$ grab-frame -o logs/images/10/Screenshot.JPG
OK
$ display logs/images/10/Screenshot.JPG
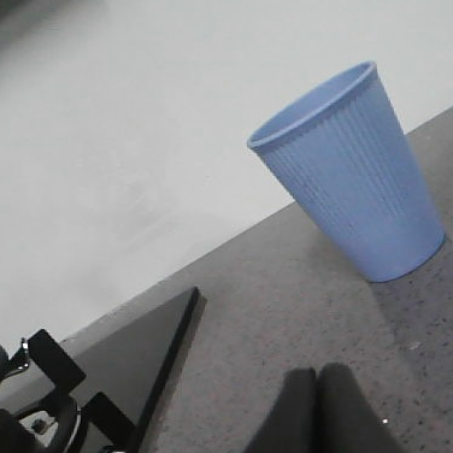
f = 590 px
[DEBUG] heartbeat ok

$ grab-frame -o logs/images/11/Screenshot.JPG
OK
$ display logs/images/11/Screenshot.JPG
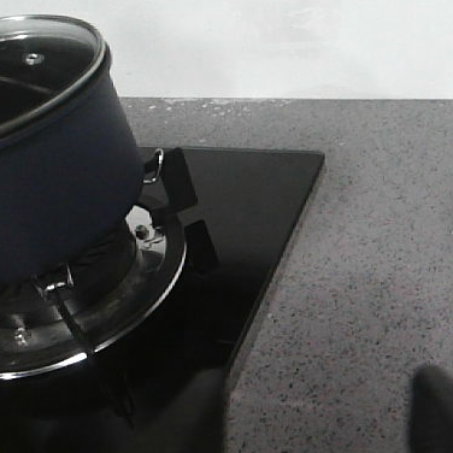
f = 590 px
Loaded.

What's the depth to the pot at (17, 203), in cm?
29.0cm
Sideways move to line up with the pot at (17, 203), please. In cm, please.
Left 14.9cm
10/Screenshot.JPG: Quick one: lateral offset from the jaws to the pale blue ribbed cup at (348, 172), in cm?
Right 1.2cm
